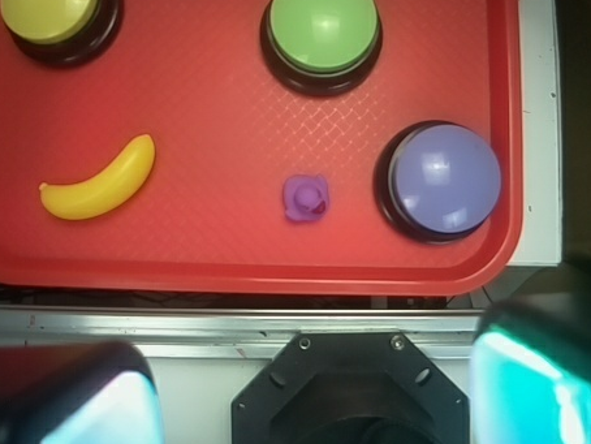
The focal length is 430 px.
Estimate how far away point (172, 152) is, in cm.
30.6
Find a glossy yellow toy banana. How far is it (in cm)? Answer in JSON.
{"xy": [99, 179], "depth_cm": 28.4}
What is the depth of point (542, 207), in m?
0.323
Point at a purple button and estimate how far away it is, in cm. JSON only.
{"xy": [444, 179], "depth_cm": 27.8}
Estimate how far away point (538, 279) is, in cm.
32.3
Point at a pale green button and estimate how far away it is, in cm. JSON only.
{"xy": [324, 26], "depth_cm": 27.9}
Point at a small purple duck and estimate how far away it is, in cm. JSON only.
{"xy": [305, 198], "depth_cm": 28.4}
